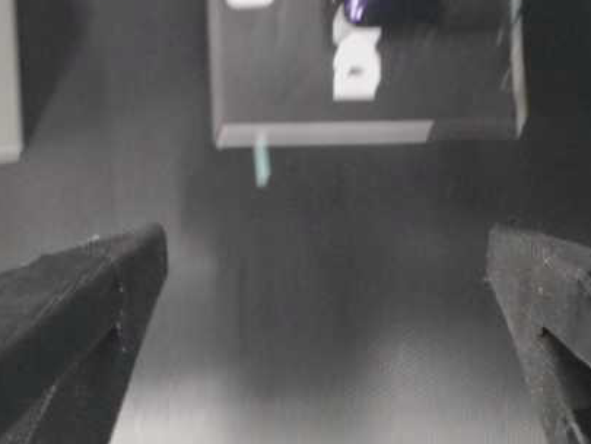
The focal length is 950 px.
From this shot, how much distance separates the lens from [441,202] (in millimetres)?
199

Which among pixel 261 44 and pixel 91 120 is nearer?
pixel 261 44

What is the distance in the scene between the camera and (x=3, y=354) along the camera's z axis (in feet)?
0.299

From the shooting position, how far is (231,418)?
0.210 m

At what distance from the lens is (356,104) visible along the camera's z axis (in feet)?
0.474

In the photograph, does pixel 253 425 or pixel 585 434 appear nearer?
pixel 585 434

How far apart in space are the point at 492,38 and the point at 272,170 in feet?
0.238

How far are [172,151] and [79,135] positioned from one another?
0.021 meters

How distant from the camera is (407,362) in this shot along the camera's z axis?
20.4 cm

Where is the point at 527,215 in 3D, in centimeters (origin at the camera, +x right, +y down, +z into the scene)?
(4.9, -0.1, 19.8)

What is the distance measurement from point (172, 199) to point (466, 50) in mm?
85

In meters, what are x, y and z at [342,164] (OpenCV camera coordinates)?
(0.010, -0.012, 0.201)

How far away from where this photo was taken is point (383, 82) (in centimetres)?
14.4

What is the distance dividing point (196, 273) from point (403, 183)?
0.161 ft

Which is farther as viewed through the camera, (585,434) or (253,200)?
(253,200)

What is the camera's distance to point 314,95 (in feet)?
0.475

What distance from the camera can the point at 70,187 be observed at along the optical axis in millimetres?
208

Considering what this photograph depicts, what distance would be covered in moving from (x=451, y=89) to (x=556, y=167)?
0.062 metres

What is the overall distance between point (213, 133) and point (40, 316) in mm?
106

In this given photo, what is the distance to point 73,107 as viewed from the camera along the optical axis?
20.6cm

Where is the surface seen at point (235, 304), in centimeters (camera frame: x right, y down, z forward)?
(-1.3, 1.8, 20.7)
